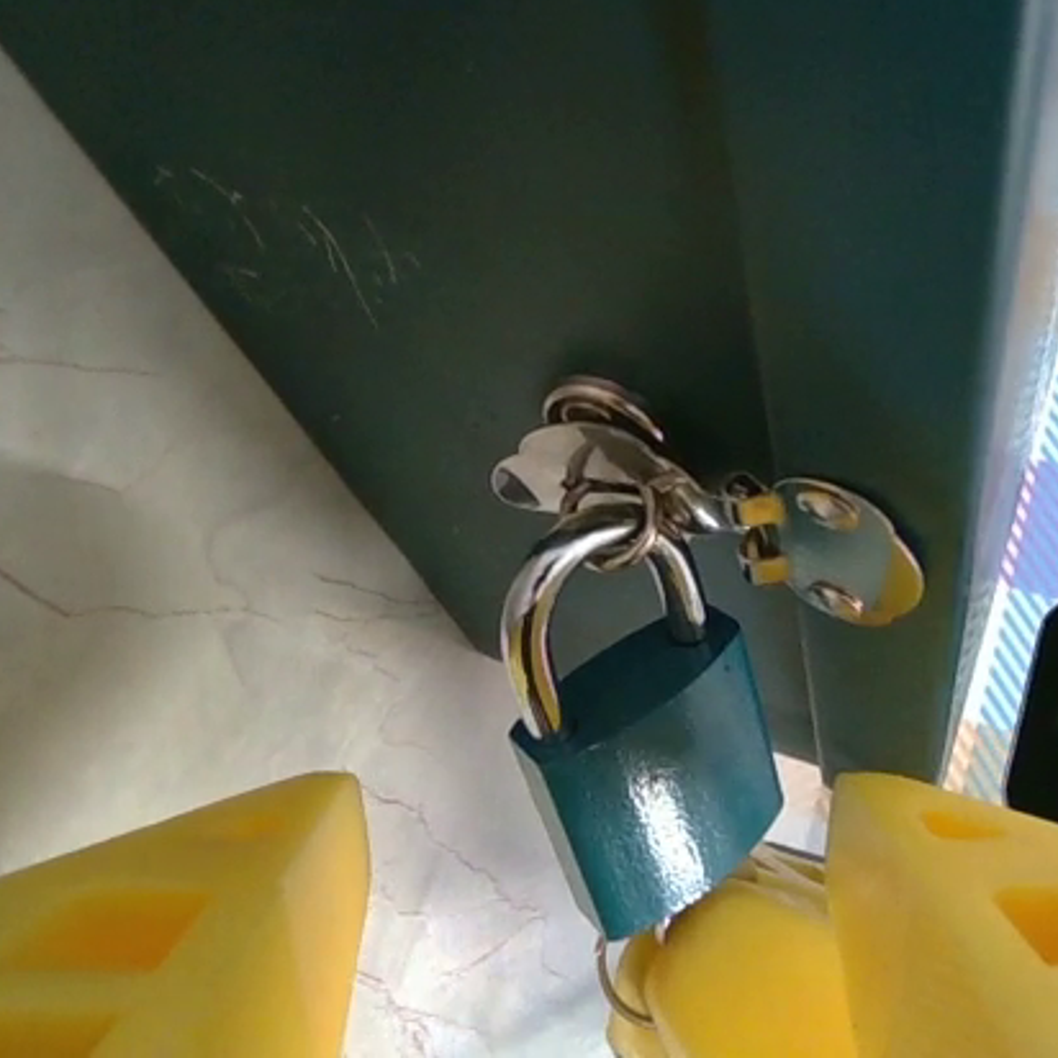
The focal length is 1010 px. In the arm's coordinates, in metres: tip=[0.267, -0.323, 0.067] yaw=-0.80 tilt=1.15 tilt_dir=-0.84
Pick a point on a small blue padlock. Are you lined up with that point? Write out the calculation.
Small blue padlock: pixel (648, 756)
Spot straight below the gripper: (590, 824)
Offset right in the image ≈ 0.006 m
Offset up in the image ≈ 0.004 m
Image right, in the arm's axes = (cos(yaw), sin(yaw)) = (cos(-0.80), sin(-0.80)) = (0.697, -0.717)
Image up, in the arm's axes = (-sin(yaw), cos(yaw)) = (0.717, 0.697)
Move = offset right × image right + offset up × image up = 0.006 × (0.697, -0.717) + 0.004 × (0.717, 0.697) = (0.007, -0.002) m
Goal = tip + move = (0.267, -0.323) + (0.007, -0.002) = (0.274, -0.325) m
Length of the move = √(0.007² + (-0.002)²) = 0.007 m
Lined up (within 0.02 m)? 0.007 < 0.02, so yes
